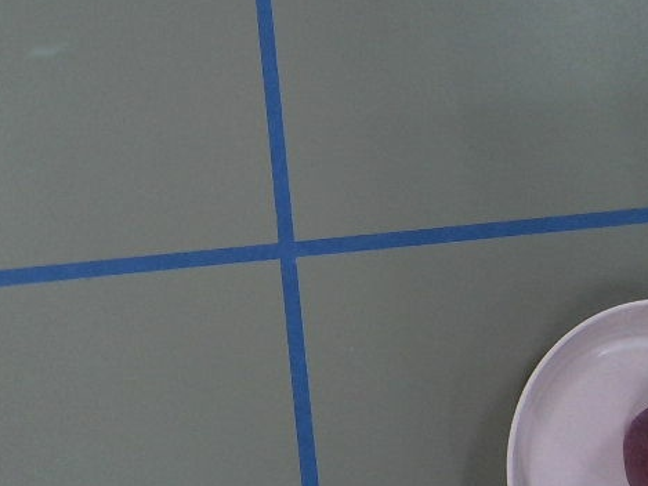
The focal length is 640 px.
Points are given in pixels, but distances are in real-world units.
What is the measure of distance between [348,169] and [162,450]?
218 millimetres

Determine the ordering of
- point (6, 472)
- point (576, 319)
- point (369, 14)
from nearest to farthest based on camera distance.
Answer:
1. point (6, 472)
2. point (576, 319)
3. point (369, 14)

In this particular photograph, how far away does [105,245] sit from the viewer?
0.416 m

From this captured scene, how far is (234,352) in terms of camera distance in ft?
1.342

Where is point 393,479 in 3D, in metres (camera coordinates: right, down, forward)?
(0.043, 0.147, 0.402)

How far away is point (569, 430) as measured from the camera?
1.346ft

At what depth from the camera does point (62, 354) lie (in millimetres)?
402

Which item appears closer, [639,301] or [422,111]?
[639,301]

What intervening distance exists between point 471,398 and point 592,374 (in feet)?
0.256

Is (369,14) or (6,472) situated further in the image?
(369,14)

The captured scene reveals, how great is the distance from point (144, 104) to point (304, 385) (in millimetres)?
218

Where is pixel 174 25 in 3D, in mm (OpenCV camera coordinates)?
(-105, -153, 446)

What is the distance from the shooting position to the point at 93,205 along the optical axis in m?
0.420

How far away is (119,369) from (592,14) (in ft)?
1.348

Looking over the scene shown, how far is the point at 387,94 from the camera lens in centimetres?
44.8

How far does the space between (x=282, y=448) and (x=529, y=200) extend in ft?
0.759

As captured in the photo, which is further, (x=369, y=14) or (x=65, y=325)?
(x=369, y=14)

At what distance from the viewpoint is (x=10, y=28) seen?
17.22 inches

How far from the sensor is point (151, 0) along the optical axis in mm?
448

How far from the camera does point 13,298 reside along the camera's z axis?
0.405 meters

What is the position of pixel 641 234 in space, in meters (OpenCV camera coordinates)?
(0.215, -0.006, 0.442)

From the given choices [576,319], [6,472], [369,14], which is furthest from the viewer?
[369,14]

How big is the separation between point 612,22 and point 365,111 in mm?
193
